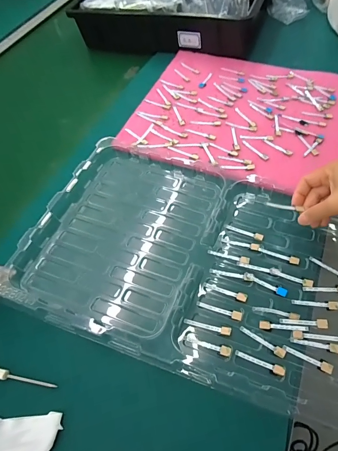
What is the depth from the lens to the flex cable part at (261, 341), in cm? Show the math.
Edge pixels: (239, 329), (285, 355)
Physical size parallel to the image plane ≈ 6.5 cm
Size in pixels = sqrt((285 - 239)^2 + (355 - 329)^2) = 53 px
Focal length ≈ 290 px
Depth = focal length * physical size / size in pixels = 290 * 6.5 / 53 = 35.6 cm
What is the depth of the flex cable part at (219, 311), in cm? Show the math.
Edge pixels: (197, 305), (242, 317)
Physical size parallel to the image plane ≈ 6.1 cm
Size in pixels = sqrt((242 - 197)^2 + (317 - 305)^2) = 47 px
Depth = focal length * physical size / size in pixels = 290 * 6.1 / 47 = 37.6 cm
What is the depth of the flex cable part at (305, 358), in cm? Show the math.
Edge pixels: (282, 347), (333, 370)
Physical size parallel to the image plane ≈ 6.6 cm
Size in pixels = sqrt((333 - 282)^2 + (370 - 347)^2) = 56 px
Depth = focal length * physical size / size in pixels = 290 * 6.6 / 56 = 34.2 cm
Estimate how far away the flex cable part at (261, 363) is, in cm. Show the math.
Edge pixels: (235, 354), (285, 373)
Physical size parallel to the image plane ≈ 6.4 cm
Size in pixels = sqrt((285 - 235)^2 + (373 - 354)^2) = 53 px
Depth = focal length * physical size / size in pixels = 290 * 6.4 / 53 = 35.0 cm
